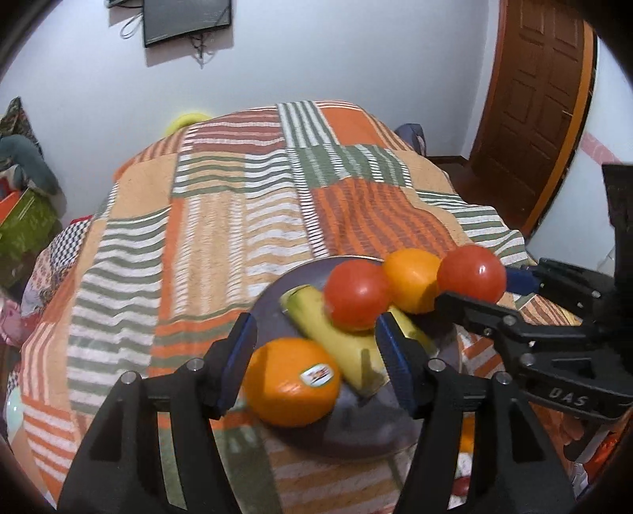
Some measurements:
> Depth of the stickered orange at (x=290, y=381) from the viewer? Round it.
0.13 metres
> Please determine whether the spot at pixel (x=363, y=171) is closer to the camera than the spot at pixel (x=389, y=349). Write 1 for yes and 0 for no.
0
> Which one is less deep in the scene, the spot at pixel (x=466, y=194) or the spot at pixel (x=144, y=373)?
the spot at pixel (x=144, y=373)
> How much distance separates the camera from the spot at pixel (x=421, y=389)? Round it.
0.07 metres
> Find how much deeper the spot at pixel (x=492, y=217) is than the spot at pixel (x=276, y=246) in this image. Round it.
0.07 metres
